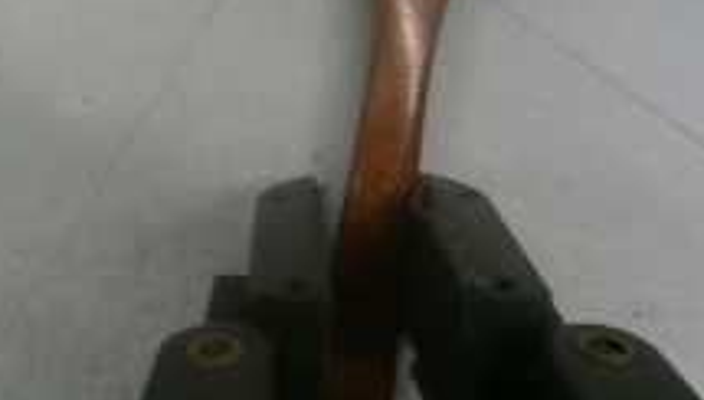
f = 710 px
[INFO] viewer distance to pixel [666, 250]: 11.5 cm
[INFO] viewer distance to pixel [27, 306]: 10.7 cm
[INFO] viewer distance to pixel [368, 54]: 10.8 cm
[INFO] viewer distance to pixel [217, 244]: 10.9 cm
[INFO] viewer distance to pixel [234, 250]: 10.9 cm
